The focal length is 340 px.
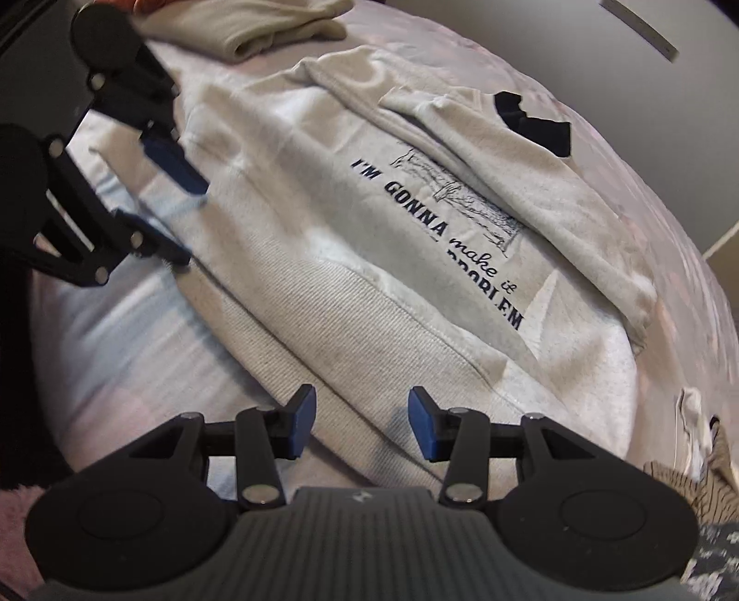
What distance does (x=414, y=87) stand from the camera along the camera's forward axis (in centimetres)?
41.6

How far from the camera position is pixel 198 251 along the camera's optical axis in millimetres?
198

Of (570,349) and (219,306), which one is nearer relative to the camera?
(219,306)

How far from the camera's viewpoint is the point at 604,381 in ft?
0.870

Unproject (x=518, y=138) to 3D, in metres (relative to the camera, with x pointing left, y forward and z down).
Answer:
(-0.197, 0.369, -0.218)

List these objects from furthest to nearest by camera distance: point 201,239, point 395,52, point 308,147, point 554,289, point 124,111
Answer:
1. point 395,52
2. point 554,289
3. point 308,147
4. point 201,239
5. point 124,111

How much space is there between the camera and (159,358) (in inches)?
7.39

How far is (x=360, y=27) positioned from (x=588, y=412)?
822mm

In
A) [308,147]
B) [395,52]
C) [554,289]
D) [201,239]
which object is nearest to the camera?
[201,239]

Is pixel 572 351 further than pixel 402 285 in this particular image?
Yes

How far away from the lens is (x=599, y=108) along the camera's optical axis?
3.960ft

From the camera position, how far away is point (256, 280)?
0.200m

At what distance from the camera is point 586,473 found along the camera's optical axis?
5.5 centimetres

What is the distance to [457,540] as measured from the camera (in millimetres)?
44

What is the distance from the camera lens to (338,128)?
0.330 m

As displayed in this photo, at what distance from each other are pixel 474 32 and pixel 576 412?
198.6cm

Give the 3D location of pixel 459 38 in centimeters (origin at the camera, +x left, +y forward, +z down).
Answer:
(-30.4, 81.8, -86.3)

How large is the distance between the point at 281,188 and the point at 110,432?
0.671ft

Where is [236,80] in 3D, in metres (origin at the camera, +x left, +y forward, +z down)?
(0.159, 0.343, -0.288)

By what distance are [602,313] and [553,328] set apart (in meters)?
0.091

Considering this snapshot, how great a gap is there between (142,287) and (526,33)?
1973mm

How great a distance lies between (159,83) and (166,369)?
0.167m
